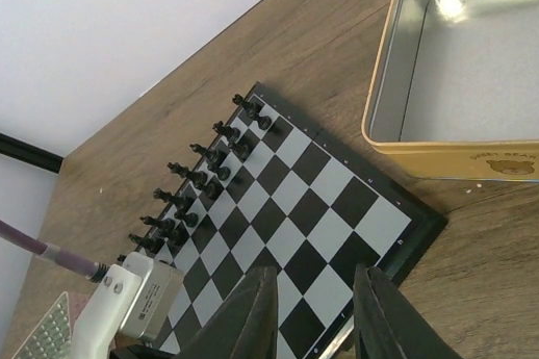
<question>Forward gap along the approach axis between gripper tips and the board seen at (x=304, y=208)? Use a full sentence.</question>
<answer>The board seen at (x=304, y=208) lies ahead of the gripper tips, along the gripper axis, by 21.5 centimeters.</answer>
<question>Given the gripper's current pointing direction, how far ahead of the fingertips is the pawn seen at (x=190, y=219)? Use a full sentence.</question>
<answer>The axial distance from the jaws to the pawn seen at (x=190, y=219) is 27.9 centimeters.</answer>
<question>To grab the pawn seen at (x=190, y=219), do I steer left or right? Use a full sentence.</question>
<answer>To center on the pawn seen at (x=190, y=219), the arm must translate left.</answer>
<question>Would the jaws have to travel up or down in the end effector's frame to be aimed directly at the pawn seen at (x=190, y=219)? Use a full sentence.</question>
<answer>In the gripper frame, pointing straight at the pawn seen at (x=190, y=219) requires the gripper to move down.</answer>
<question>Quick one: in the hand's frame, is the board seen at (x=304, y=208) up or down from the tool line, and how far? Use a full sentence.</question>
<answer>The up/down offset of the board seen at (x=304, y=208) from the tool axis, in gripper coordinates, is 12.1 centimeters down.</answer>
